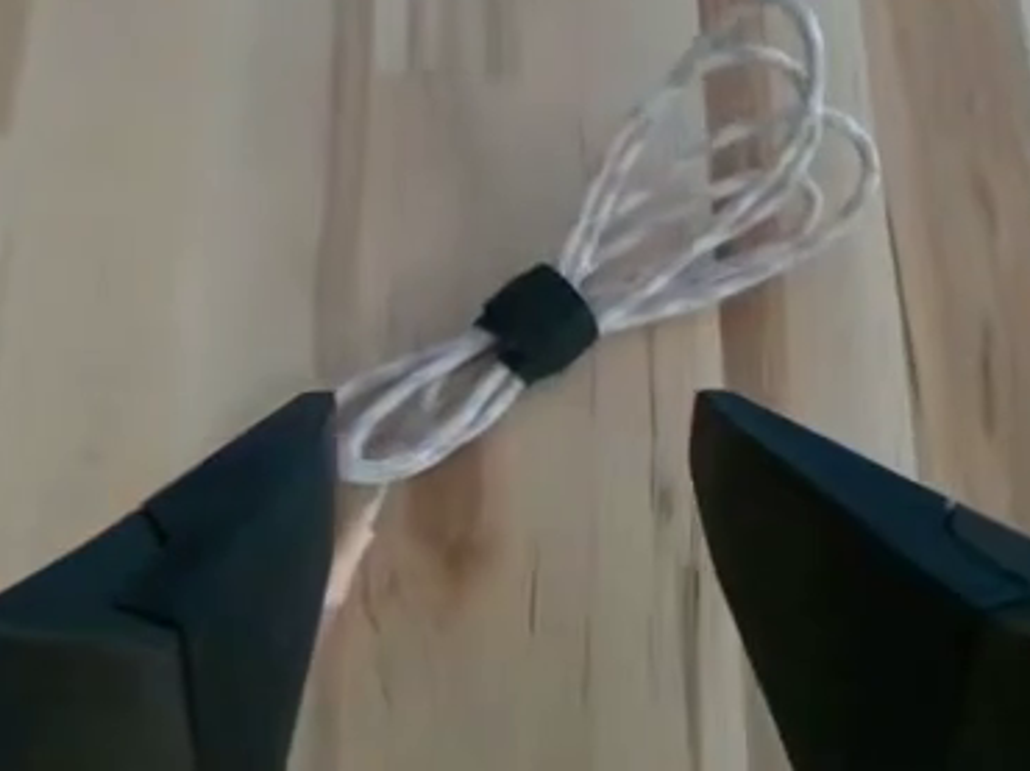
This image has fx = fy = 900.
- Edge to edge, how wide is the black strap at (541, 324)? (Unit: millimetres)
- 23 mm
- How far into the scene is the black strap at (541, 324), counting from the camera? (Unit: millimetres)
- 202 mm
